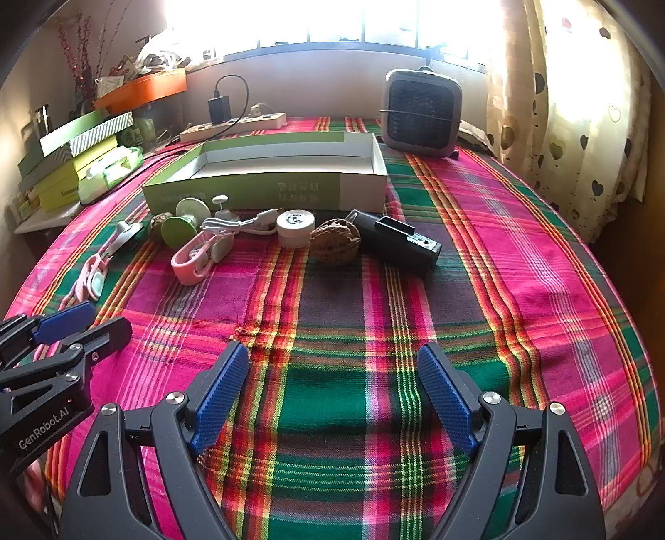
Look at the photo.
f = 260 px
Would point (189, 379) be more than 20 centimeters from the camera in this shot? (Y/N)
N
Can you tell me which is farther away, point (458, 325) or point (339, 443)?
point (458, 325)
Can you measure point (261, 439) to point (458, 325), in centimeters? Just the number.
11.8
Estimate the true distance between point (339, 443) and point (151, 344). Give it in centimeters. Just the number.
11.6
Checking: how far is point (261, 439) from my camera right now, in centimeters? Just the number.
9.0
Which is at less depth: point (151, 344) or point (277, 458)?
point (277, 458)
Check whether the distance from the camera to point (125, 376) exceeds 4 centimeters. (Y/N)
Y
